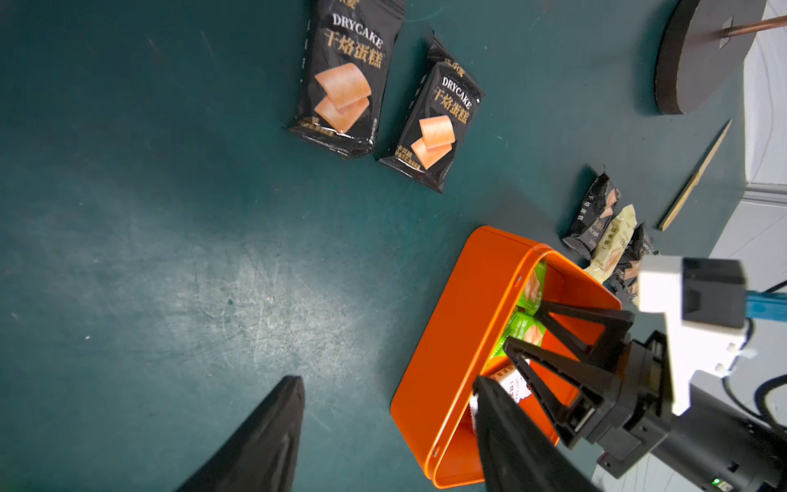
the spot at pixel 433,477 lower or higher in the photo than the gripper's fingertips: lower
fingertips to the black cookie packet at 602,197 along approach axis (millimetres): 209
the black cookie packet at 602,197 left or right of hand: right
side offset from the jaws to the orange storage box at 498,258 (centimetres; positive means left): -7.8
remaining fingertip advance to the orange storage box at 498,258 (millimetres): 109
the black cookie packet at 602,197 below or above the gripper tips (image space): above
